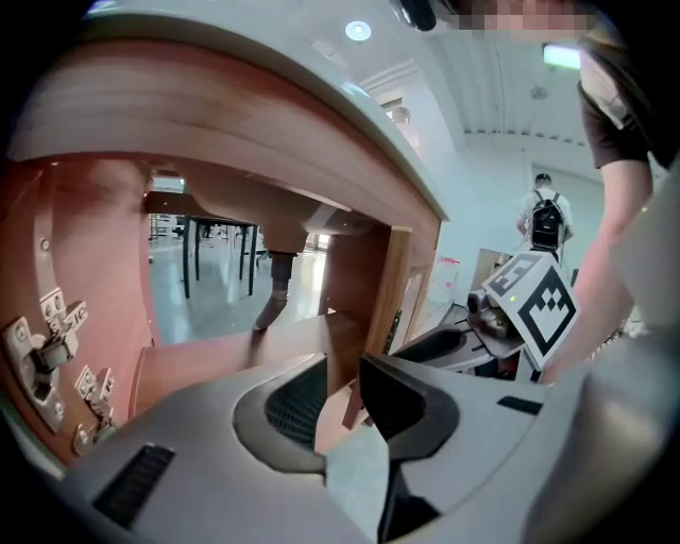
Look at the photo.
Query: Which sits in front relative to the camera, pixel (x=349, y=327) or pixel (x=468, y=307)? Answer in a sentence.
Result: Of pixel (x=468, y=307) and pixel (x=349, y=327), the one nearer the lens is pixel (x=468, y=307).
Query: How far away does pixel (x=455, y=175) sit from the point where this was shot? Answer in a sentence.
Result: From the viewpoint of this photo, pixel (x=455, y=175) is 2098 millimetres away.
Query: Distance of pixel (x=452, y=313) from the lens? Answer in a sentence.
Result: The estimated depth of pixel (x=452, y=313) from the camera is 1680 millimetres.
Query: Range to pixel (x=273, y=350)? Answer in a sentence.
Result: Pixel (x=273, y=350) lies at roughly 305 millimetres from the camera.
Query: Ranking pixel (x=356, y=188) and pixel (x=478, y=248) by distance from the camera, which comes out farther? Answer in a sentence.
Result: Of pixel (x=356, y=188) and pixel (x=478, y=248), the one with the larger depth is pixel (x=478, y=248).
